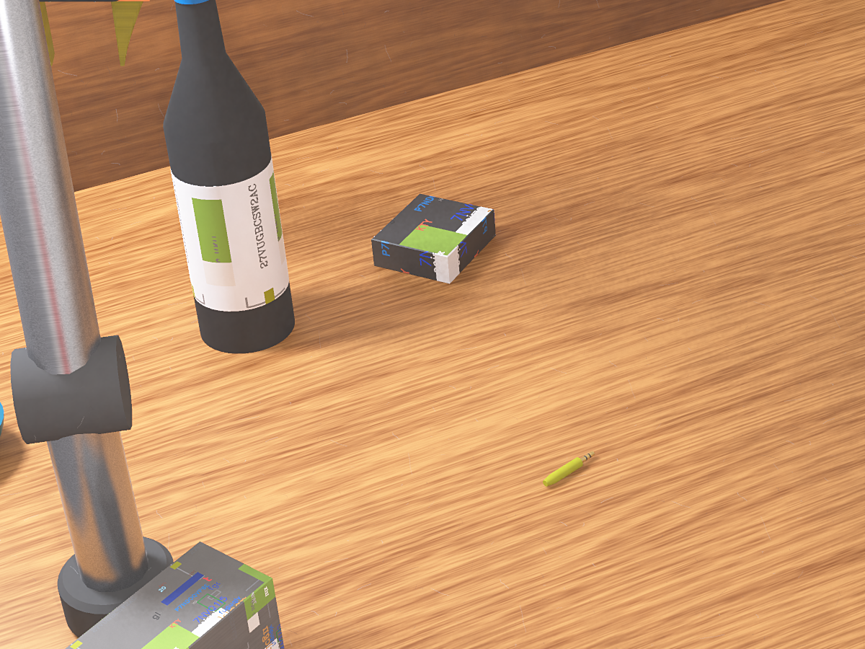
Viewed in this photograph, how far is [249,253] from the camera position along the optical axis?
4.375ft

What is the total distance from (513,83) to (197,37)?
21.30 inches

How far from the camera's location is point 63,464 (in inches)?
41.58

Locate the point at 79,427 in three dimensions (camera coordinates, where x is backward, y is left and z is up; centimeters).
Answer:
(-103.2, 20.6, -6.0)

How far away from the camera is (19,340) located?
1.42 m

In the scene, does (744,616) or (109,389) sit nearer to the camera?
(109,389)

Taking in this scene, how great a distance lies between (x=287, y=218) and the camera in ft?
5.09

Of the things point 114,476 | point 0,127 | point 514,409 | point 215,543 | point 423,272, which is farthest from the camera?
point 423,272

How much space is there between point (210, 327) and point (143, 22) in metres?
0.43

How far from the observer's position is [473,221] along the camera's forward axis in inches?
57.85

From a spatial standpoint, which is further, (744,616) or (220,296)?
(220,296)

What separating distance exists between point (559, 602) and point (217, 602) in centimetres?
22.4

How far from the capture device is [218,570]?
1.06m

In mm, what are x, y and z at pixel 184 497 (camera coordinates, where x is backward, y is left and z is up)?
(-1238, 174, -121)

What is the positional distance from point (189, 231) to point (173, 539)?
0.831 ft

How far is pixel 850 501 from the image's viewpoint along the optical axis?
118.1 centimetres

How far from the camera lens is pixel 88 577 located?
1.11 metres
